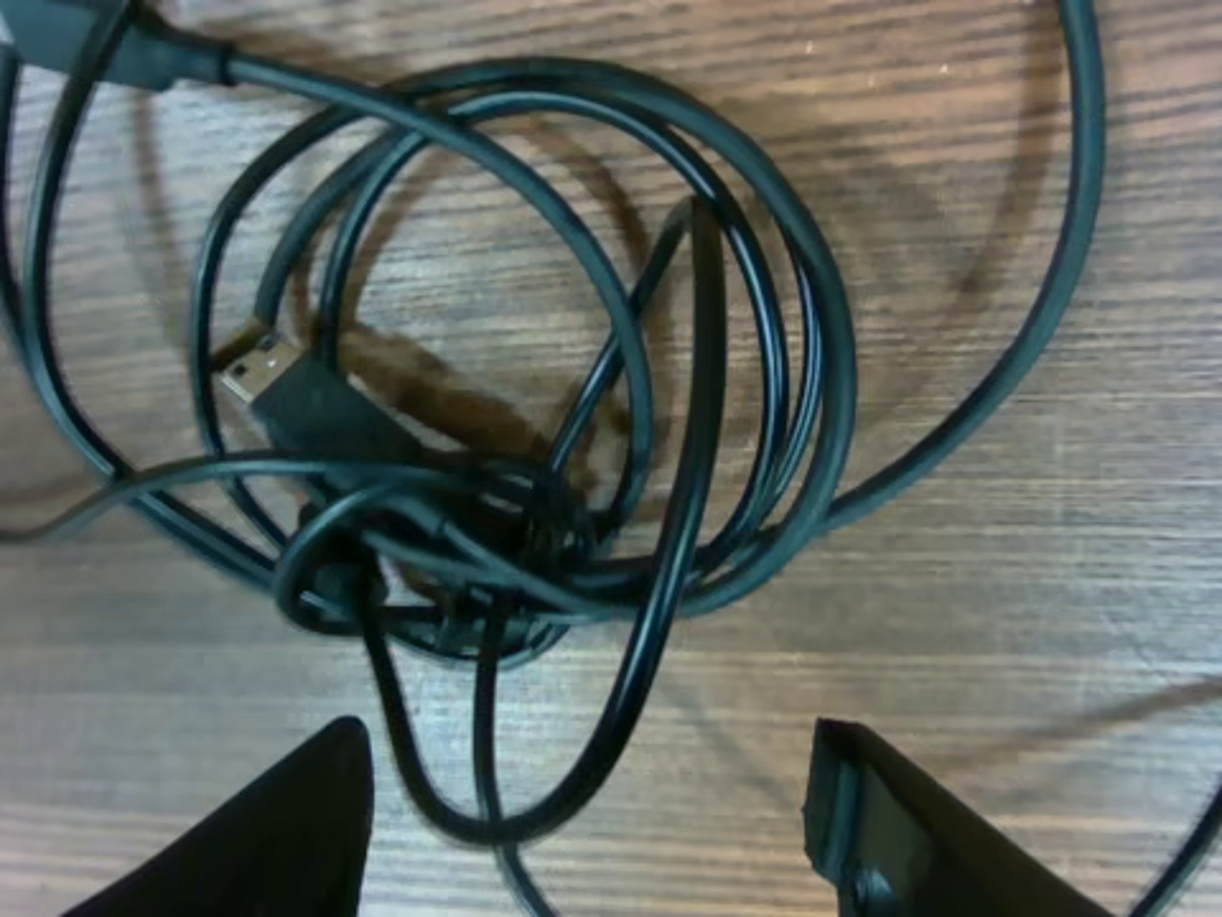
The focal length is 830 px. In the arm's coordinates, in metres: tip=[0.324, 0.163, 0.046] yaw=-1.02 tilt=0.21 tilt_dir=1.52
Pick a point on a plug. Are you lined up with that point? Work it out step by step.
Plug: at (283, 390)
Where the gripper would land: (640, 620)
Gap right in the image ≈ -0.060 m
Gap up in the image ≈ 0.031 m
Image right, in the arm's axes = (cos(yaw), sin(yaw)) = (cos(-1.02), sin(-1.02)) = (0.523, -0.852)
Image up, in the arm's axes = (-sin(yaw), cos(yaw)) = (0.852, 0.523)
Move = gap right × image right + gap up × image up = -0.060 × (0.523, -0.852) + 0.031 × (0.852, 0.523) = (-0.005, 0.067) m
Target = tip + move = (0.324, 0.163) + (-0.005, 0.067) = (0.319, 0.230) m
Length of the move = √((-0.005)² + 0.067²) = 0.067 m
Lined up (within 0.02 m)? 0.067 ≥ 0.02, so no
